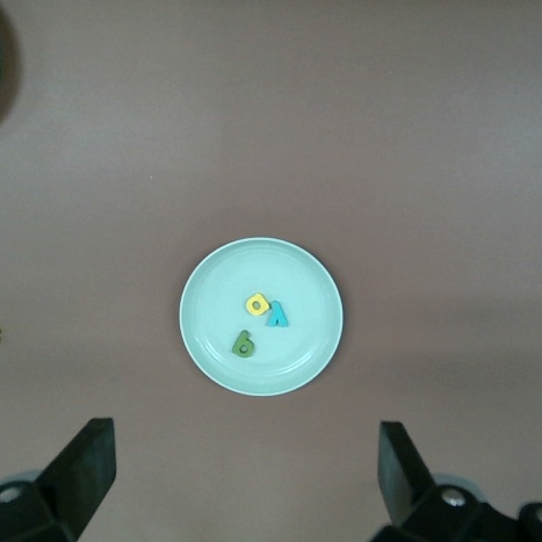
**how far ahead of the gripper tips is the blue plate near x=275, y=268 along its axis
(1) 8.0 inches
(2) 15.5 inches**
(2)

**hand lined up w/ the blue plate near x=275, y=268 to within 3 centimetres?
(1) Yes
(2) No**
(1)

